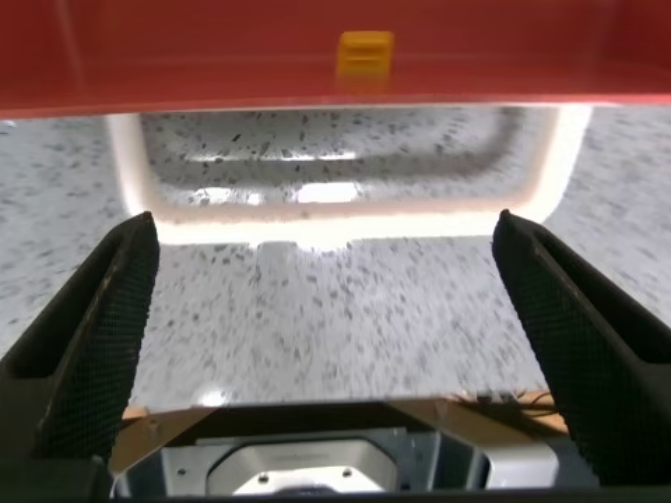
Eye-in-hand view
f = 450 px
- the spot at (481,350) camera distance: 0.243 meters.
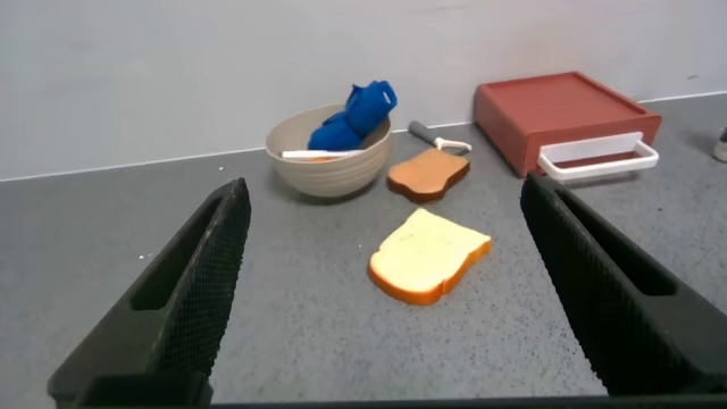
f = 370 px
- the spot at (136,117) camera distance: 0.713 meters.
